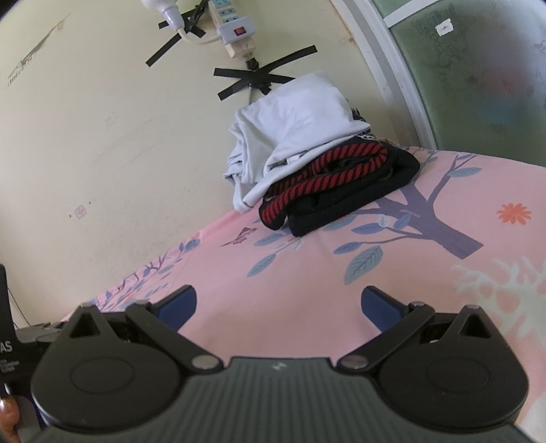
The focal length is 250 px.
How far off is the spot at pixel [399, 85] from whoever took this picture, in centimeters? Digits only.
43.9
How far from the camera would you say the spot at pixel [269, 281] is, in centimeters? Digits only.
25.1
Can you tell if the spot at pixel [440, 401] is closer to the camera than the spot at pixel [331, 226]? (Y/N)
Y.
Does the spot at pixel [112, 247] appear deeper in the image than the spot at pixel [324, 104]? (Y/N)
Y.
